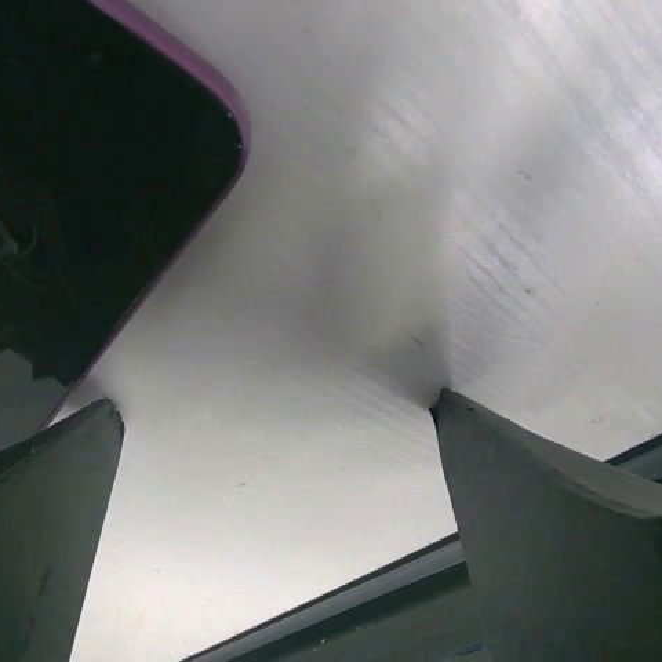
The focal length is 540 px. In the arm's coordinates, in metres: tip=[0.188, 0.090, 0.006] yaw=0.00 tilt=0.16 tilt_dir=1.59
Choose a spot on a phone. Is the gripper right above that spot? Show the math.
Phone: pixel (17, 179)
Spot straight below the gripper: (275, 401)
Offset right in the image ≈ -0.045 m
Offset up in the image ≈ 0.071 m
Image right, in the arm's axes = (cos(yaw), sin(yaw)) = (cos(0.00), sin(0.00)) = (1.000, 0.000)
Image up, in the arm's axes = (-sin(yaw), cos(yaw)) = (0.000, 1.000)
Move = offset right × image right + offset up × image up = -0.045 × (1.000, 0.000) + 0.071 × (0.000, 1.000) = (-0.045, 0.071) m
Goal = tip + move = (0.188, 0.090) + (-0.045, 0.071) = (0.143, 0.161) m
Distance to move = √((-0.045)² + 0.071²) = 0.084 m
Lined up (within 0.02 m)? 0.084 ≥ 0.02, so no
